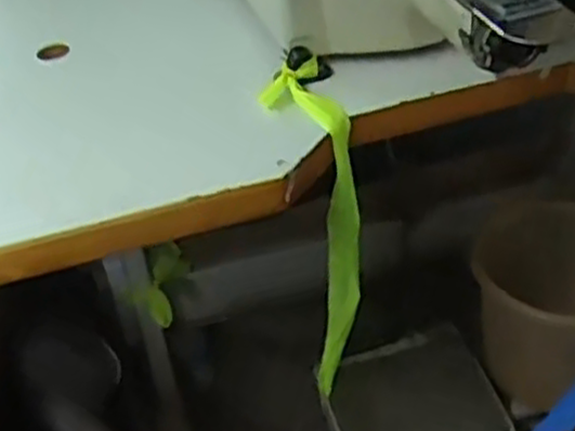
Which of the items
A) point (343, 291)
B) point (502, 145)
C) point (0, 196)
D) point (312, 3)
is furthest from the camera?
point (0, 196)

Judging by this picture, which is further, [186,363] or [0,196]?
[0,196]

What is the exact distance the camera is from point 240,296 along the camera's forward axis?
136.2 cm

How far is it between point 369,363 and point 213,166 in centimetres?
63.5

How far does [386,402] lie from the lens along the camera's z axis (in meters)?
1.297

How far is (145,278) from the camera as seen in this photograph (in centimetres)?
112.3

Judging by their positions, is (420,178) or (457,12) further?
(420,178)

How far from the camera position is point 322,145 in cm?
77.7

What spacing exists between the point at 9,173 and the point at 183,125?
43.3 centimetres

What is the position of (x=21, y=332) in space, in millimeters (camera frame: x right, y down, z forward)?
(-397, 175, 1203)

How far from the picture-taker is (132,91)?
5.145 ft

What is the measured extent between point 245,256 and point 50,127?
64.7 cm

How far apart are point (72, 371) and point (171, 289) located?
201mm

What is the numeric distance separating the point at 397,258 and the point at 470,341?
0.217m

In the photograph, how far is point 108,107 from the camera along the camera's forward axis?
5.312 feet

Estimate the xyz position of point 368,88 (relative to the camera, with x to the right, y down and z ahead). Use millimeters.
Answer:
(86, -135, 868)

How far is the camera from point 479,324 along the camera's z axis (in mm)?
1300

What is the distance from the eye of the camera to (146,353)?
122.0 cm

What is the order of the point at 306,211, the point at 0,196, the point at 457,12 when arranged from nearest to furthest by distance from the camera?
the point at 457,12, the point at 306,211, the point at 0,196

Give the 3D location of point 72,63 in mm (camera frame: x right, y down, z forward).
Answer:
(-419, -296, 1558)

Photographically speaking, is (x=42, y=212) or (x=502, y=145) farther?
(x=42, y=212)

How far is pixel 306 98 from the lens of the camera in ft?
2.533

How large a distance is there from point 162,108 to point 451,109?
925 mm
